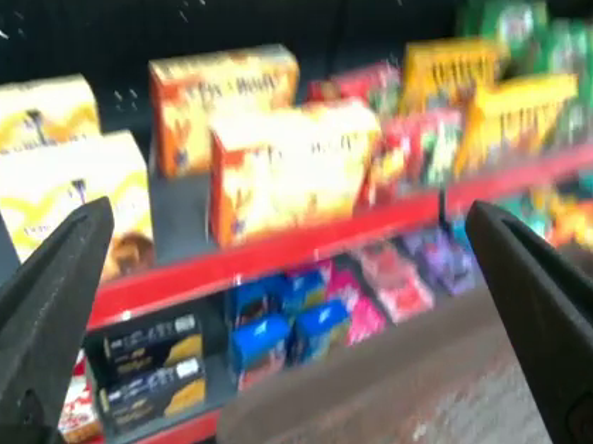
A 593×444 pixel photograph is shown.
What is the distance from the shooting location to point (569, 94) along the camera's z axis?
0.686 m

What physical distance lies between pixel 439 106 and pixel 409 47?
0.162 metres

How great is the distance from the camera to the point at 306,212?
532mm

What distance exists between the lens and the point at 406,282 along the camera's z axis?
128.7 cm

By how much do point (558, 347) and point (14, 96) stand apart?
17.67 inches

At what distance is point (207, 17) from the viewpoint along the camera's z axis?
625 mm

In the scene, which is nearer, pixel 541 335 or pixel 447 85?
pixel 541 335

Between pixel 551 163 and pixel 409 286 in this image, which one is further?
pixel 409 286

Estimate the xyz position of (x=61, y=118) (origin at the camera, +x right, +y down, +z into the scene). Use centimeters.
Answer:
(-21.8, -9.7, 41.1)

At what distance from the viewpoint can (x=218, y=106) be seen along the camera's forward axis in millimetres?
539

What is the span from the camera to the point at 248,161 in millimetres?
439

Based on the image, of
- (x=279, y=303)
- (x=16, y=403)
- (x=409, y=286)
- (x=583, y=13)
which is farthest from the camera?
(x=409, y=286)

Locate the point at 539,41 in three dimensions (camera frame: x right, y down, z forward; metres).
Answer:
(0.371, -0.277, 0.736)

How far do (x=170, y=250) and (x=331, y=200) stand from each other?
19.1 cm

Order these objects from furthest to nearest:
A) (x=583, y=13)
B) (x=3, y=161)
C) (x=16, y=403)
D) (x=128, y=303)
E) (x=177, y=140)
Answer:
(x=583, y=13) > (x=177, y=140) > (x=128, y=303) > (x=3, y=161) > (x=16, y=403)

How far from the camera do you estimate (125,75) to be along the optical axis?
0.620 meters

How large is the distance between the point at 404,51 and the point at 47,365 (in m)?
0.872

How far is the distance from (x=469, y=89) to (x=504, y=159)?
0.130 metres

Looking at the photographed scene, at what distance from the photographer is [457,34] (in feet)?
2.834

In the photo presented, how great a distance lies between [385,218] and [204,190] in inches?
9.28

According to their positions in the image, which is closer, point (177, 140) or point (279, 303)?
point (177, 140)

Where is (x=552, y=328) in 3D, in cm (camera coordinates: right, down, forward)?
(4.8, 2.0, 9.1)

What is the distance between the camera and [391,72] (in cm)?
66.6
